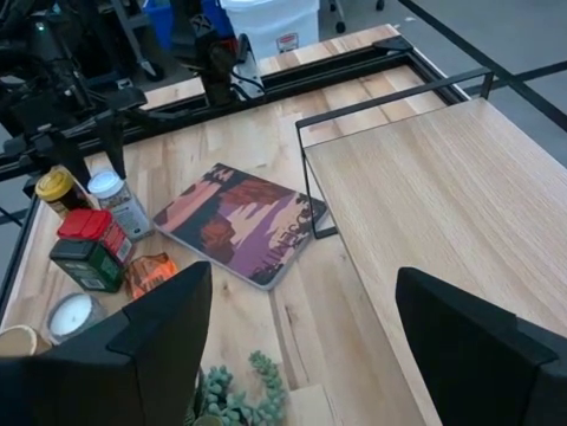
For pixel (221, 124) versus pixel (151, 34), the deeper object is pixel (151, 34).
From the camera's viewpoint, the closer of pixel (364, 263) and pixel (393, 126) is pixel (364, 263).
The distance from pixel (391, 386) to pixel (393, 126) is 10.2 inches.
The camera is separated from pixel (320, 32) by 97.1 inches.
Pixel (122, 255) sits 19.7 inches from the camera.
distance from pixel (122, 255) to pixel (320, 32) is roughly 92.7 inches
The real-world distance between pixel (364, 263) and pixel (151, 34) is approximately 98.1 inches.
The depth at pixel (391, 386) is 14.7 inches.
